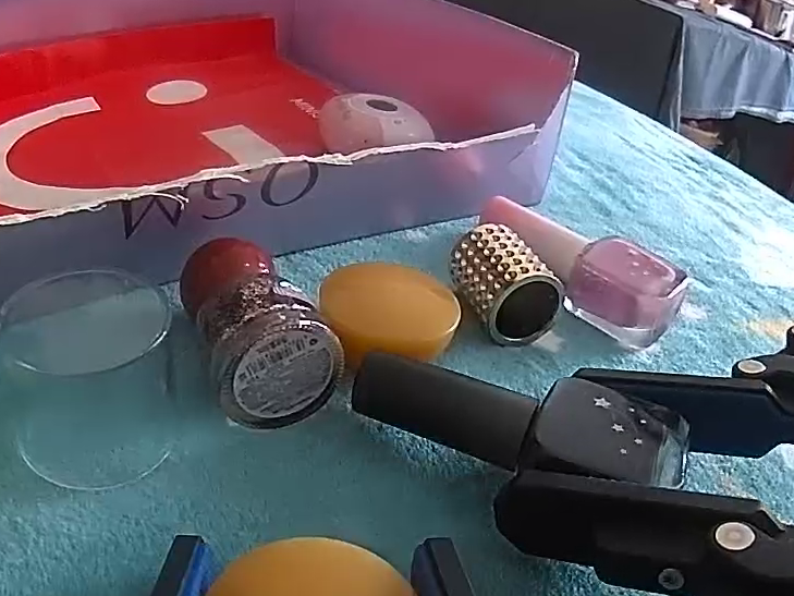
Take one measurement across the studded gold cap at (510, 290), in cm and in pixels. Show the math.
True span: about 3.7 cm
Edges: (464, 235), (545, 332)
Apparent span = sqrt((545 - 464)^2 + (332 - 235)^2) = 126 px
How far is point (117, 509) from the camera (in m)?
0.13
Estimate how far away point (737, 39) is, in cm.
100.2
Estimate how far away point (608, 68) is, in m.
1.07
